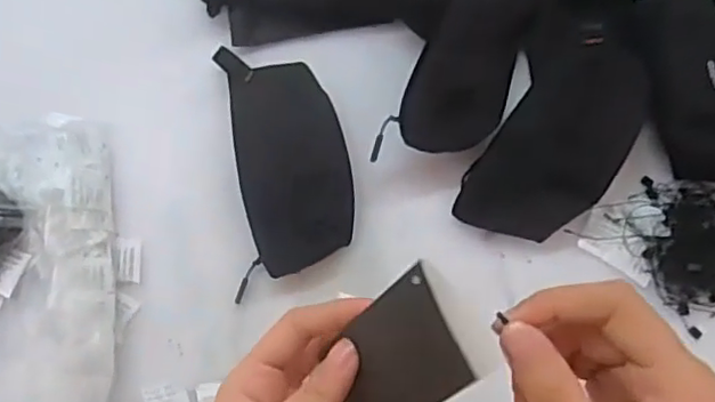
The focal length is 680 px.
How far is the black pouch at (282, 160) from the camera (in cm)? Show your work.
Endpoints: (218, 49), (241, 299)
True size ~ 22.2 cm
Apparent size = sqrt((241 - 218)**2 + (299 - 49)**2) = 251 px
Depth = focal length * true size / apparent size = 680 * 22.2 / 251 = 60.1 cm
